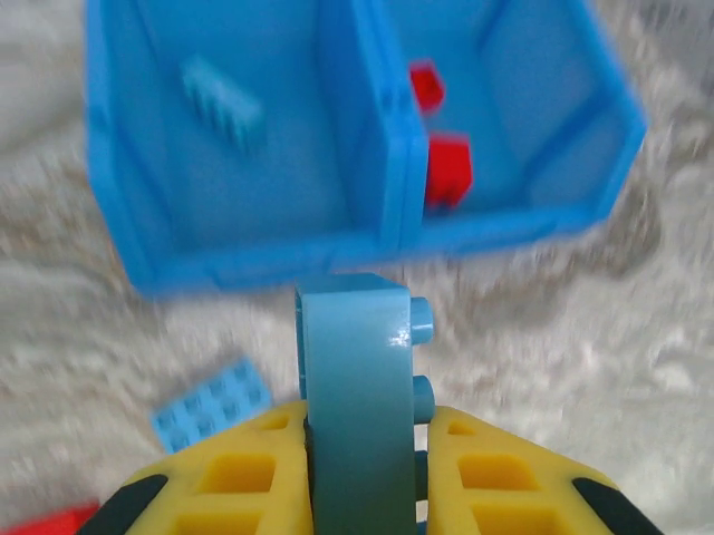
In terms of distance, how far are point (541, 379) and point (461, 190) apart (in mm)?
149

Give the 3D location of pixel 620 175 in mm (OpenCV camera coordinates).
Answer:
(165, -59, 278)

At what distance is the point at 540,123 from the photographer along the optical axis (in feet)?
1.103

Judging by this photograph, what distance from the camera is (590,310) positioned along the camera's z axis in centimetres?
33.8

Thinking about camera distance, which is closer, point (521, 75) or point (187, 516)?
point (187, 516)

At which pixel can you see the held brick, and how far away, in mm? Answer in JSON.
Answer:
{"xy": [351, 390], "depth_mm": 75}

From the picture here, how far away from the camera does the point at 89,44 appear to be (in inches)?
8.48

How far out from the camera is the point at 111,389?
0.267 m

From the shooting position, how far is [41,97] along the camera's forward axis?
0.324 metres

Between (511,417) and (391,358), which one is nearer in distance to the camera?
(391,358)

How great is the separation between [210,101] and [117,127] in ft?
0.363

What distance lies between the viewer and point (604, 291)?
0.346 m

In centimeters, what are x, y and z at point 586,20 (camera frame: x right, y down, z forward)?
(14.6, -16.1, 28.1)

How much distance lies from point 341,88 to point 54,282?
0.229m

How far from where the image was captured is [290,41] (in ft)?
1.206

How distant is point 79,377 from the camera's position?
266mm

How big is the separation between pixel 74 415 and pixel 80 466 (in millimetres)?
30

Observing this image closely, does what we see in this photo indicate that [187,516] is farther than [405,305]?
No
